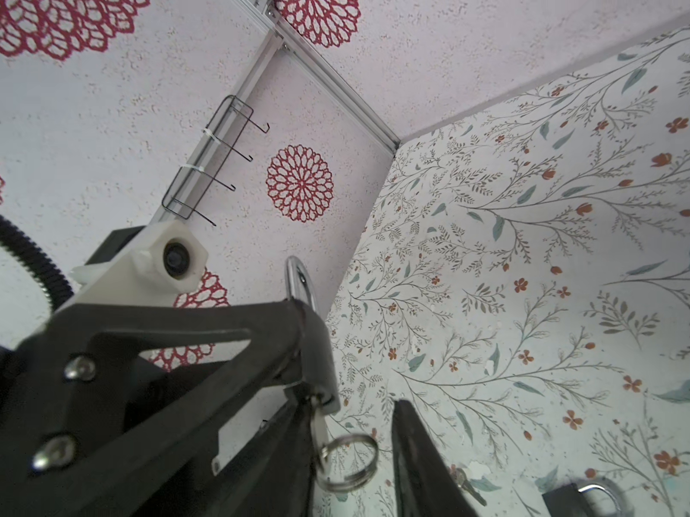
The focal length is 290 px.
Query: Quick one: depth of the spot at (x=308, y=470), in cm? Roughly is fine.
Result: 9 cm
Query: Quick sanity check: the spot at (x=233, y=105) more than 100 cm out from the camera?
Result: nope
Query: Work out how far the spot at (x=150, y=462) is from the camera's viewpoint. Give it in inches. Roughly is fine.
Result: 3 in
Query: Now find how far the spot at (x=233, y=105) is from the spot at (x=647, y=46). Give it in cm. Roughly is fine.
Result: 65 cm
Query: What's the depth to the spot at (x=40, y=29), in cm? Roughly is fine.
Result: 46 cm
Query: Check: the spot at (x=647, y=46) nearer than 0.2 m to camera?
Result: nope
